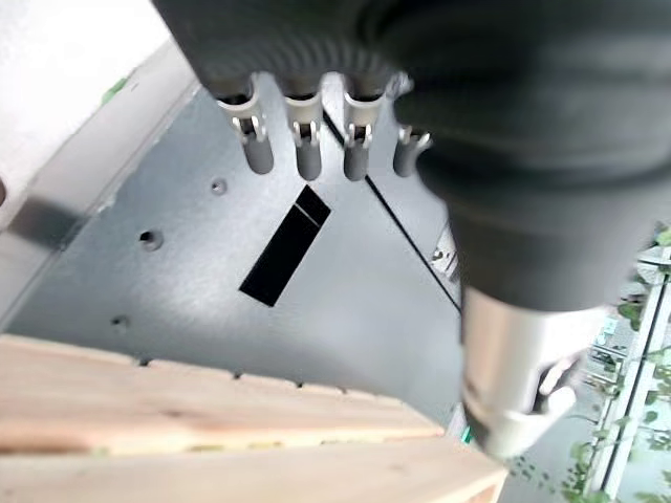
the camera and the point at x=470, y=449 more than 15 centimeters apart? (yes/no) yes
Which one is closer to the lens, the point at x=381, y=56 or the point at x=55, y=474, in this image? Should be the point at x=381, y=56.
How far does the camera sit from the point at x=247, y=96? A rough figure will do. It's about 11 centimeters away.
